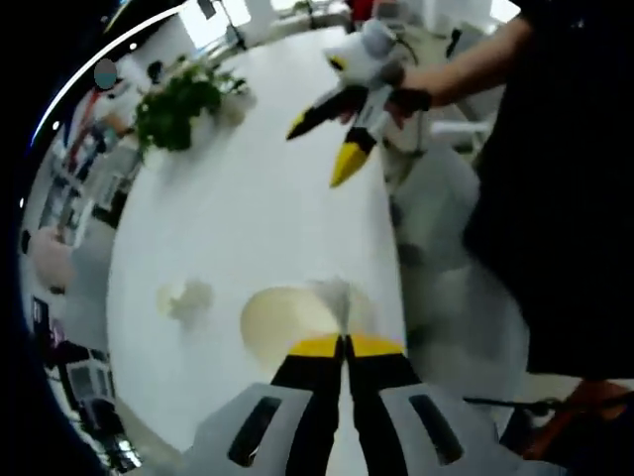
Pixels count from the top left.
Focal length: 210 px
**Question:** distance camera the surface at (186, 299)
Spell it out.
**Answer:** thirty-two centimetres

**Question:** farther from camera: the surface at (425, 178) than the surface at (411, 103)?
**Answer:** yep

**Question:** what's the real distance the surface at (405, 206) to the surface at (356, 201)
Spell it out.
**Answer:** nine centimetres

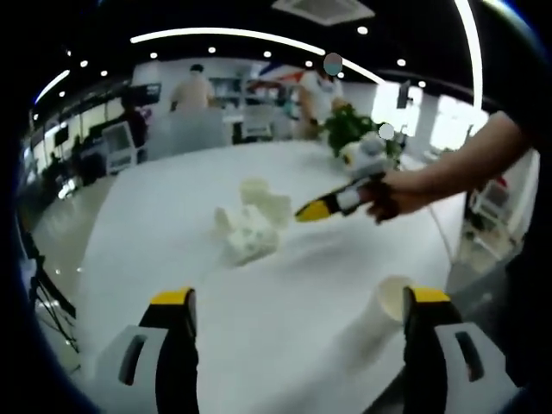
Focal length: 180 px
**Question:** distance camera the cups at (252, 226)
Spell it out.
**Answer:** thirty-two centimetres

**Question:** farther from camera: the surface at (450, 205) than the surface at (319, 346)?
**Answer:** yep

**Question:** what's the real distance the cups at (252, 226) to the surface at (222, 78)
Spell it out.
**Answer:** five hundred twenty centimetres

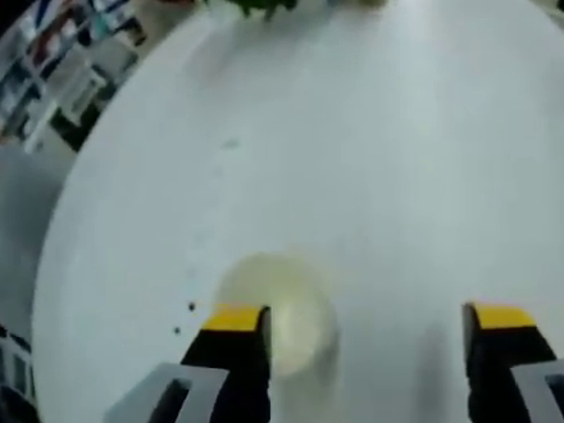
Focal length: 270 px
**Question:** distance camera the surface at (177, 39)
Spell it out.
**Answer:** seventy-three centimetres

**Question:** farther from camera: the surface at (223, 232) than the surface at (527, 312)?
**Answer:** yep

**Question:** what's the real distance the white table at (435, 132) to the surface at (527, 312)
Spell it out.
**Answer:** twenty centimetres

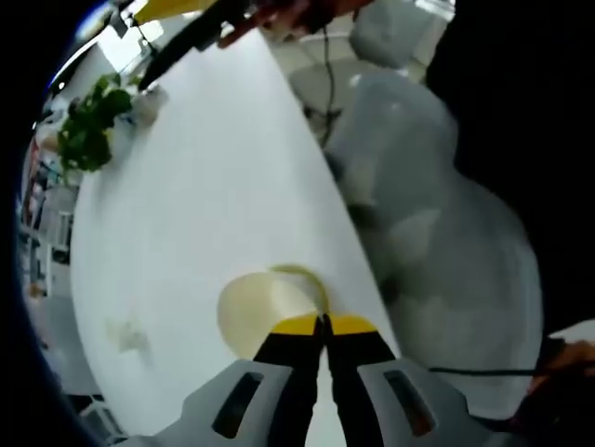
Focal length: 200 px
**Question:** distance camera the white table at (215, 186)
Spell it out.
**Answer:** twenty-nine centimetres

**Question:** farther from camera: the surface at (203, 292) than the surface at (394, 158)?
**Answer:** yep

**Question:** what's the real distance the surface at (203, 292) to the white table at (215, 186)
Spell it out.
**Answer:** seventeen centimetres

